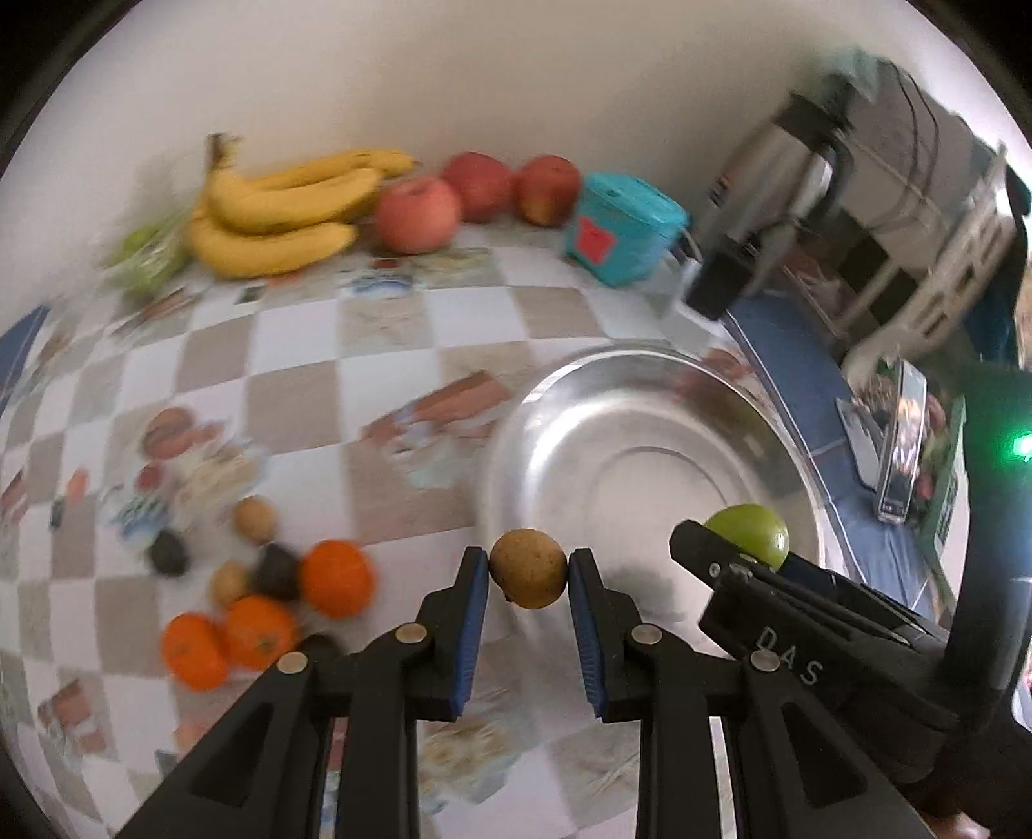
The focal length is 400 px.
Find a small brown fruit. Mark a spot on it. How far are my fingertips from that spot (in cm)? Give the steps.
Where the fingertips would meet: at (522, 557), depth ≈ 13.1 cm
Small brown fruit: at (528, 560), depth ≈ 11.4 cm
Forward = object depth − fingertip depth = 11.4 − 13.1 = -1.7 cm
Right of the fingertips ≈ 0.2 cm
Down from the fingertips ≈ -0.4 cm
Straight-line distance = √(forward² + right² + down²) = √((-1.7)² + 0.2² + (-0.4)²) = 1.8 cm
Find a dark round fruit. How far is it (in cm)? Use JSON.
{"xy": [274, 578], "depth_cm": 15.2}
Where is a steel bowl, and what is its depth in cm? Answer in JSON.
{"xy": [632, 441], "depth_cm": 25.4}
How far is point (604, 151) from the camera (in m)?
0.37
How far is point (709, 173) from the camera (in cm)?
41.7
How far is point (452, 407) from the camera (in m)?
0.24
